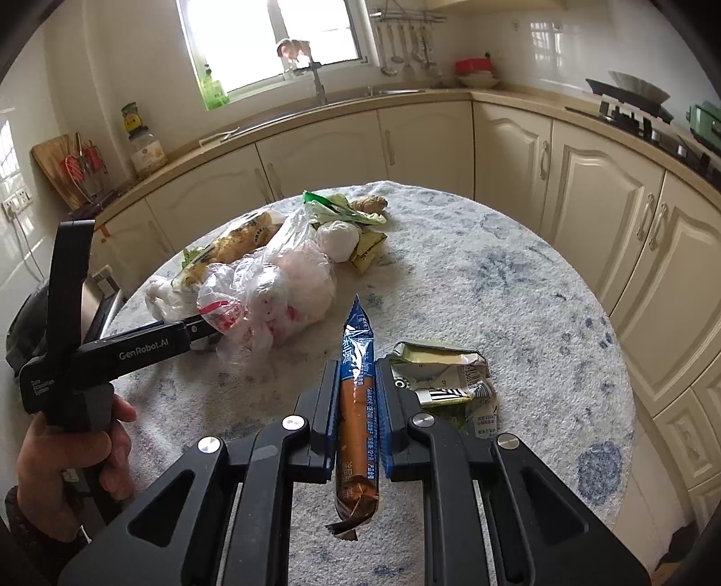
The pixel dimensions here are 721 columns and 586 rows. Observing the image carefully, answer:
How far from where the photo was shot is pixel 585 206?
59.9 centimetres

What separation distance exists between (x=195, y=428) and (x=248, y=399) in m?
0.05

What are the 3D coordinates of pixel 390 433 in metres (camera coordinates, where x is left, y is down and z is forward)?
(-0.010, 0.039, 0.071)

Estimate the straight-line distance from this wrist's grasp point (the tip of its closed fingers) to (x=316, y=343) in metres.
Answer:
0.08

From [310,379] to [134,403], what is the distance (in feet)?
0.60

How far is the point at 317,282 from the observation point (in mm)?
198

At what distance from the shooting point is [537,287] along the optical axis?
7.59 inches

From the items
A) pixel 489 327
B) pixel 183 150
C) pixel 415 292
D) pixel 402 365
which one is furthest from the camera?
pixel 183 150

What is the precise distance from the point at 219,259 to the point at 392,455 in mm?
229

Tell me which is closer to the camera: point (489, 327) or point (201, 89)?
point (489, 327)

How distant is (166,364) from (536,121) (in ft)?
3.52

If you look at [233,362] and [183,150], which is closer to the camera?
[233,362]

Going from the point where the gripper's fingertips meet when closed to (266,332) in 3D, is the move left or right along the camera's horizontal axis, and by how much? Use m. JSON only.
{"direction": "left", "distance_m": 0.059}

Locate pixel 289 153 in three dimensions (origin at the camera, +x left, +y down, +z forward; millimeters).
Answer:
(210, -465, 802)

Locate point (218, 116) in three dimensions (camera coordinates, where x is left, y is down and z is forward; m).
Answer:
(0.655, -0.871, 1.024)

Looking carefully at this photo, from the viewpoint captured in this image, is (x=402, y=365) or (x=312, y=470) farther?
(x=402, y=365)

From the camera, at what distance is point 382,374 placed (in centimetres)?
10.4

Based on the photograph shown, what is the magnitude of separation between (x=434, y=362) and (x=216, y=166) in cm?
89.3

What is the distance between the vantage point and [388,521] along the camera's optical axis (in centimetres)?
10.6

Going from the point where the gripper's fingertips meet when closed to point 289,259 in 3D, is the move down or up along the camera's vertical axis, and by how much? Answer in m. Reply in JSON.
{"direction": "up", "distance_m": 0.062}

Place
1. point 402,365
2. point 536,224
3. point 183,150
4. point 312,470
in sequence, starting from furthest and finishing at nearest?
point 183,150
point 536,224
point 402,365
point 312,470

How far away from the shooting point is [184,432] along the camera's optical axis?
160 millimetres

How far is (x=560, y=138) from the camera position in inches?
22.42

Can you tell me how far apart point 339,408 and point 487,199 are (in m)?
1.24

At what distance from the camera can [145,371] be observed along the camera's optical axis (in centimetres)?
21.1

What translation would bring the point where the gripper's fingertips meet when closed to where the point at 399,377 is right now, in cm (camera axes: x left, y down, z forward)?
(-2.4, 0.8, 1.9)

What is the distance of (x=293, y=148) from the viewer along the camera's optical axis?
2.614 feet
